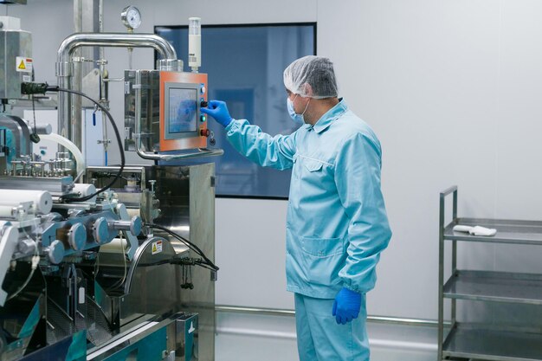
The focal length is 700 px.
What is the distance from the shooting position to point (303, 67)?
2447 millimetres

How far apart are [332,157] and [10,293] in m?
1.13

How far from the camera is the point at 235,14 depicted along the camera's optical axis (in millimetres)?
4055

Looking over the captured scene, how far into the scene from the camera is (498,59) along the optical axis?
3654 mm

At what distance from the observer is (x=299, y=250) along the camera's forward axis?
7.85 ft

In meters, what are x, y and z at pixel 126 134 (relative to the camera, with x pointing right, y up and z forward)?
(-0.49, 0.16, 2.37)

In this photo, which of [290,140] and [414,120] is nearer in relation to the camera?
[290,140]

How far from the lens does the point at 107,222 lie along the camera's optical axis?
6.08 ft

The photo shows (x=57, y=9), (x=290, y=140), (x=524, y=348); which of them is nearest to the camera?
(x=290, y=140)

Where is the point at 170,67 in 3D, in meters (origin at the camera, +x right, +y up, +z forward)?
(-0.37, 0.41, 2.53)

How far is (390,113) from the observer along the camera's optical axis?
383cm

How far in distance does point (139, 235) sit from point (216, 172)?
5.77 feet

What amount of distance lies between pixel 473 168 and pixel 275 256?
4.01 ft

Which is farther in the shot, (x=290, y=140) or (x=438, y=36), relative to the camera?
(x=438, y=36)

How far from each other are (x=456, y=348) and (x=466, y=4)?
5.81 ft

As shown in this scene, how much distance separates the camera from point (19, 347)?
1623 mm

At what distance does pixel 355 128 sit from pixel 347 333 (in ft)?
2.24

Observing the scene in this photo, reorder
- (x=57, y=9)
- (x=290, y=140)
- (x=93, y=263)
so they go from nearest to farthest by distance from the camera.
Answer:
(x=93, y=263)
(x=290, y=140)
(x=57, y=9)

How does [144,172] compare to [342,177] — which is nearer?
[342,177]

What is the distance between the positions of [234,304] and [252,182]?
2.42 ft

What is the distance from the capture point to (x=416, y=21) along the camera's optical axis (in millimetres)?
3750

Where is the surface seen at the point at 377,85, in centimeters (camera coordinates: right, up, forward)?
(59, 52, 385)

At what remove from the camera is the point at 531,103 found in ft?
11.9
